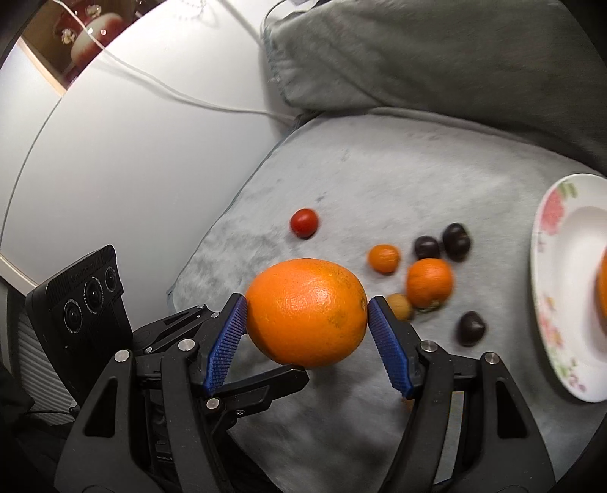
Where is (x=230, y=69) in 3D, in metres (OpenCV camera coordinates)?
(-0.134, -0.303, 0.322)

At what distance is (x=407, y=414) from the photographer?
11.7 cm

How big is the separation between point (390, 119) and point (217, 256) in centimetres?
33.2

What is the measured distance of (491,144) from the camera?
0.183 metres

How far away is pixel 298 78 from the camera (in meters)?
0.330

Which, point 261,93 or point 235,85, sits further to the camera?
point 261,93

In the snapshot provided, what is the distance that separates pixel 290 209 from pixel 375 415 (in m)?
0.254

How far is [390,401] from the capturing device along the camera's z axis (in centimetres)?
12.9

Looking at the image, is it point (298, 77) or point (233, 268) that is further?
point (298, 77)

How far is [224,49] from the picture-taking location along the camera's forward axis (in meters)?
0.296

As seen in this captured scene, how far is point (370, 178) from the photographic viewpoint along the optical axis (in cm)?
25.7

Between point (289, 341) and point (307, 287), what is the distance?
2.6cm

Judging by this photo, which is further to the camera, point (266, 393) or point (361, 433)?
point (361, 433)

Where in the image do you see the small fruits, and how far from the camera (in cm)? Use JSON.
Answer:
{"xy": [430, 283], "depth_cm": 13.7}

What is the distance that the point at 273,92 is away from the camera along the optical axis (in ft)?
1.278

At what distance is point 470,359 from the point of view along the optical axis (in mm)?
64

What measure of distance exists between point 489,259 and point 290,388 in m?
0.170

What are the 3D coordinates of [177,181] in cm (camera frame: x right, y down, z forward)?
(-21.7, -9.9, 34.7)
